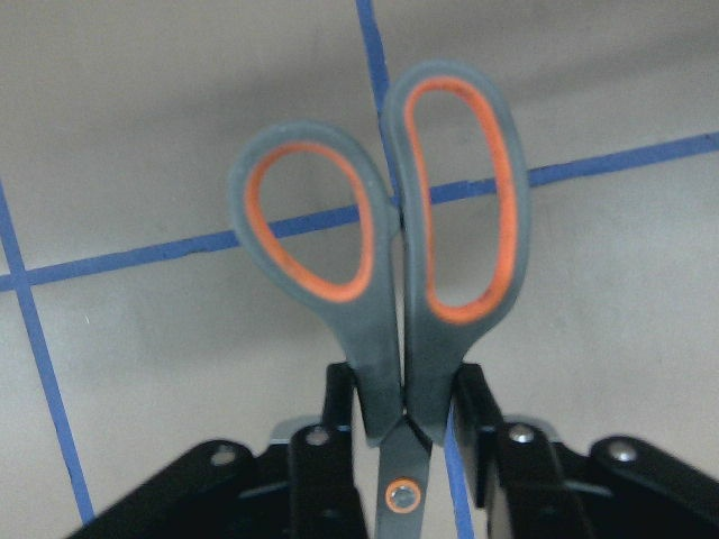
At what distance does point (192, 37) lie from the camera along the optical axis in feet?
0.911

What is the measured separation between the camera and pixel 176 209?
29.2cm

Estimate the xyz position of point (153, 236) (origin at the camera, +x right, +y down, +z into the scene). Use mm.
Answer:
(-121, -18, 295)

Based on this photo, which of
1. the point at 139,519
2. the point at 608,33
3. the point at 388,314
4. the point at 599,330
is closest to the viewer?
the point at 139,519

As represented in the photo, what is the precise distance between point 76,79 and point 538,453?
0.300 m

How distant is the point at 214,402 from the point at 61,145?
6.62 inches

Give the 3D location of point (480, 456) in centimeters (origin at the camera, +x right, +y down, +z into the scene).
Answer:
(2.4, 4.0, 11.2)

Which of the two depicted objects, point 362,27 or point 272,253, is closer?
point 272,253

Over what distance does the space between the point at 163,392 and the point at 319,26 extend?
223 mm

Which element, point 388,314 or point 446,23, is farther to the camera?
point 446,23

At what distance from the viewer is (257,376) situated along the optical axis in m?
0.304

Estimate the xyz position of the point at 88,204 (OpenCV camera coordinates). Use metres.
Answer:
(-0.158, -0.036, 0.295)

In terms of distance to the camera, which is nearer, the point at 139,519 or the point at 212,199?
the point at 139,519

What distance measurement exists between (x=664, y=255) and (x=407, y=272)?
20.6cm

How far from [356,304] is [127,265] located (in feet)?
0.706

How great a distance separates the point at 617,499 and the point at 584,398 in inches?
8.26

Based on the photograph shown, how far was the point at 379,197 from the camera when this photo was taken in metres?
0.129

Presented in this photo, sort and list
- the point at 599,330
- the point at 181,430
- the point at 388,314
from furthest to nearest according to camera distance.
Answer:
the point at 181,430
the point at 599,330
the point at 388,314

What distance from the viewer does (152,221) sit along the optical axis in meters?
0.294

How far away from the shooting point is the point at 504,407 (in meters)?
0.294

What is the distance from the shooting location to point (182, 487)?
91 millimetres

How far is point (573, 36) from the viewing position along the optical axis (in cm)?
26.4

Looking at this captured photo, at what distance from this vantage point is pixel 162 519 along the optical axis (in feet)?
0.279
